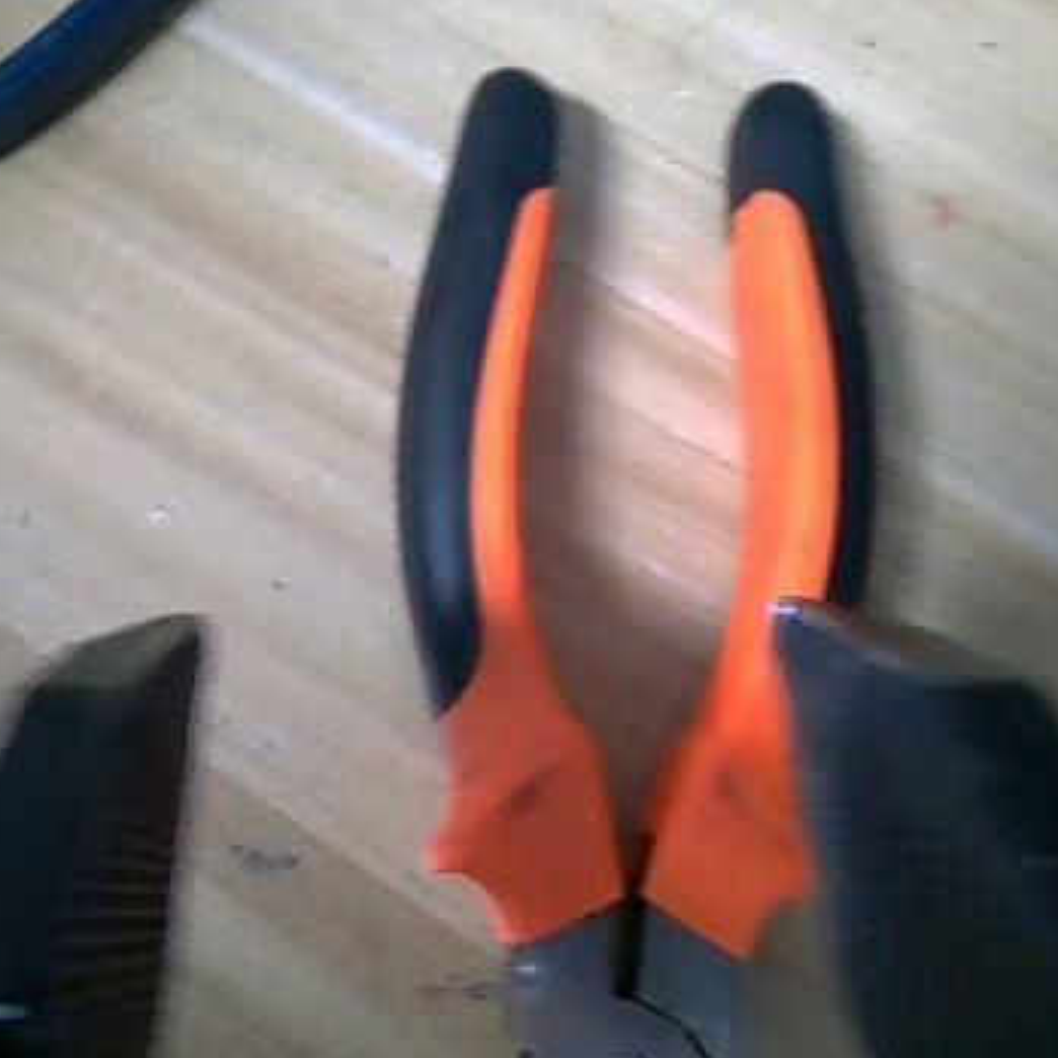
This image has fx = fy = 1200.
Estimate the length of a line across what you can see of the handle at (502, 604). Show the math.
Physical size ~ 9.7 cm
Edge pixels: (463, 129), (531, 941)
Size in the image = sqrt((531 - 463)**2 + (941 - 129)**2) = 815 px
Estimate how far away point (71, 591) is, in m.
0.148
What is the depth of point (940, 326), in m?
0.156
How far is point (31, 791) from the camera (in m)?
0.074
